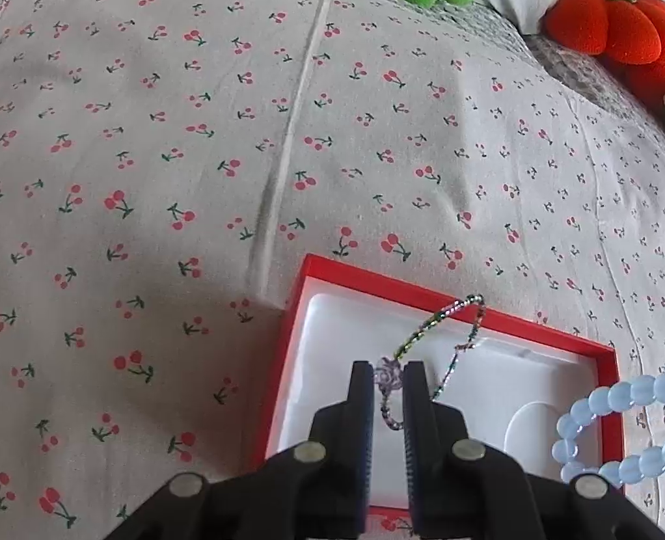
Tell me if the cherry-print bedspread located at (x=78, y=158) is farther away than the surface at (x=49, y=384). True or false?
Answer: true
